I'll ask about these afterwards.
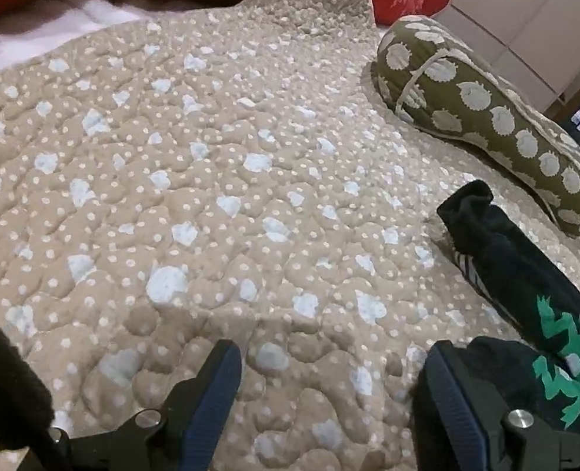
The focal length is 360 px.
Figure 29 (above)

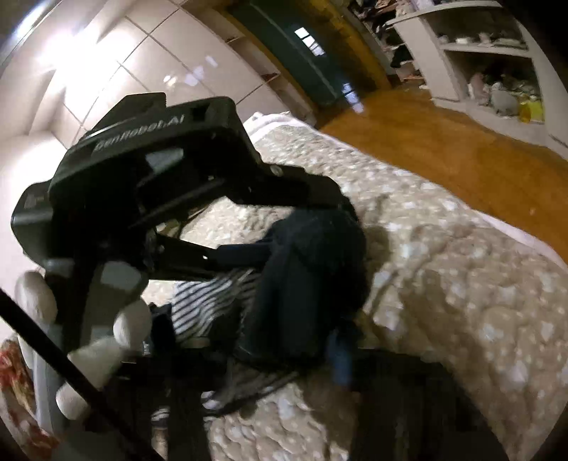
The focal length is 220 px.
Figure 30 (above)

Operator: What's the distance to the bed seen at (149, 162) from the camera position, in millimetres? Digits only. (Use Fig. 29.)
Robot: 164
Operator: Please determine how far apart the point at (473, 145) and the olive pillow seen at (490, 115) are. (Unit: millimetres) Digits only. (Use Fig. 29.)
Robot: 92
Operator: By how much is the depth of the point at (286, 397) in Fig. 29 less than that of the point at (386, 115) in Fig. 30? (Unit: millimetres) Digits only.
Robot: 1191
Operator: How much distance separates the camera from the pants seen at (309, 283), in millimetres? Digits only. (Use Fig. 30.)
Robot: 103
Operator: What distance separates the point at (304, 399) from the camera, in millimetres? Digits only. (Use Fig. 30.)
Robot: 95
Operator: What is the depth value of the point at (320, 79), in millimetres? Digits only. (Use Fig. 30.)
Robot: 2247
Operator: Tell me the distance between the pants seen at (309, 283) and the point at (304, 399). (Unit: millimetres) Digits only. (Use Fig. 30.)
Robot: 65
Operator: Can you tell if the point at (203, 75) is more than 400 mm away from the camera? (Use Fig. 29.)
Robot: no
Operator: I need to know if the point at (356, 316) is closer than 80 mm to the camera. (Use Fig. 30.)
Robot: no
